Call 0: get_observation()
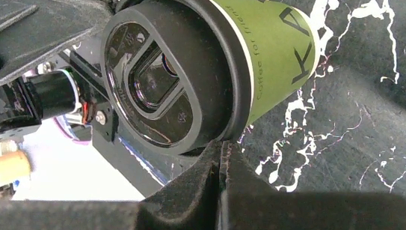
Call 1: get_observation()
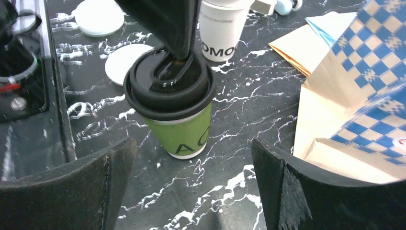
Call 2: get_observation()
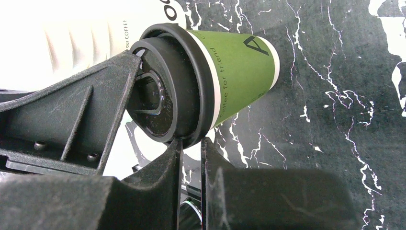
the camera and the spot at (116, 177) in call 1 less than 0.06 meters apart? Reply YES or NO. NO
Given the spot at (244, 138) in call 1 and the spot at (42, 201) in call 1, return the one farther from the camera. spot at (244, 138) in call 1
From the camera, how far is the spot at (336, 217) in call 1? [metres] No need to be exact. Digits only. 0.06
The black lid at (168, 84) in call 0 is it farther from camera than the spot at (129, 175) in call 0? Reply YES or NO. NO
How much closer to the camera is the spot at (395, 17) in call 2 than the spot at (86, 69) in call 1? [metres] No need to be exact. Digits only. 0.23
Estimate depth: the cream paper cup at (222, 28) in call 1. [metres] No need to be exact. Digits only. 0.31
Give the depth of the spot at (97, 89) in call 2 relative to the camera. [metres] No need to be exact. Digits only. 0.13
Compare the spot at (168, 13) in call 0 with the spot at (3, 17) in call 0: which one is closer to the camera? spot at (168, 13) in call 0
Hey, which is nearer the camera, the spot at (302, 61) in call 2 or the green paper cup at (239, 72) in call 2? green paper cup at (239, 72) in call 2
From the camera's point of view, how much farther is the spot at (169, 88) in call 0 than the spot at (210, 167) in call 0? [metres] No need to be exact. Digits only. 0.04
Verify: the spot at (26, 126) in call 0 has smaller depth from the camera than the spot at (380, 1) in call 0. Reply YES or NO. NO
